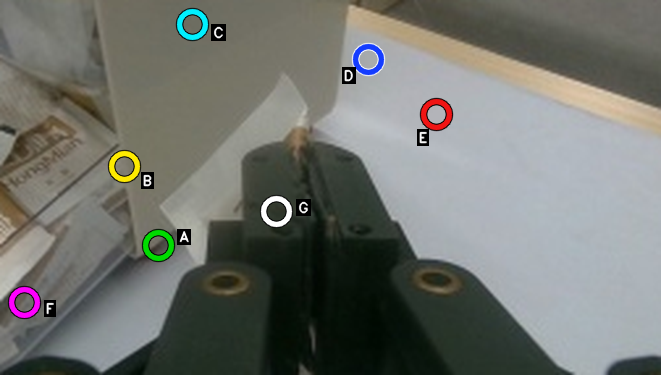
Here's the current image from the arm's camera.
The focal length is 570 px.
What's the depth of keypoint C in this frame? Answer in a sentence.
Keypoint C appears at a camera distance of 204mm.
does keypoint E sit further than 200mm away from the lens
yes
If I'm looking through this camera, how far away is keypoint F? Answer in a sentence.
As far as I can tell, keypoint F is 197mm from the camera.
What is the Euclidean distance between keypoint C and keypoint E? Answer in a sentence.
The 3D distance between keypoint C and keypoint E comes to 214mm.
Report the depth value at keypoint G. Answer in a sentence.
From the lens, keypoint G is about 86mm away.
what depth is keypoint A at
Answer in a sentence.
Measured from the camera, keypoint A is 274mm away.
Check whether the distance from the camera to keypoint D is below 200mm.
no
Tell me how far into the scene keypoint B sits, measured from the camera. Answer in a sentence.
The photo places keypoint B at a depth of 210mm.
